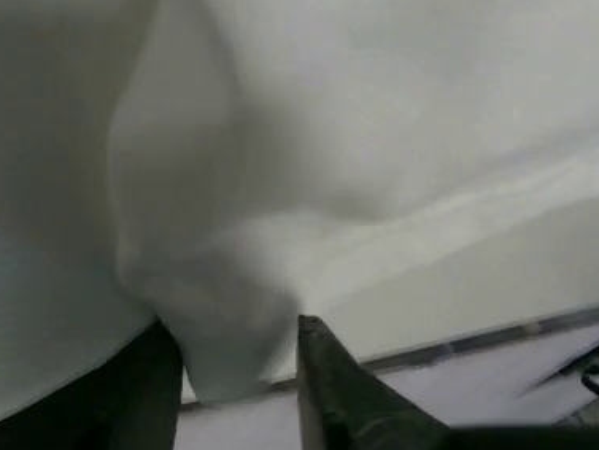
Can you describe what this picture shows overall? A pale, softly folded piece of cloth fills most of the blurry view. Two dark gripper fingers reach in from the bottom, with a fold of the cloth between them. A thin dark strip runs along the lower part, with a pale surface beyond it and something dark at the right edge.
How far does the camera sit from the white fabric at (x=431, y=62)? approximately 0.133 m
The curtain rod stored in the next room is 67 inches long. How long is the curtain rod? The curtain rod is 67 inches long.
Depth-wise, the spot at (x=512, y=269) or the spot at (x=124, y=166): which comes first? the spot at (x=124, y=166)
Camera distance of the spot at (x=439, y=53)? approximately 0.132 m
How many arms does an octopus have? Eight
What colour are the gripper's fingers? Dark, nearly black
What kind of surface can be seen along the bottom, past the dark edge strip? A plain, pale surface
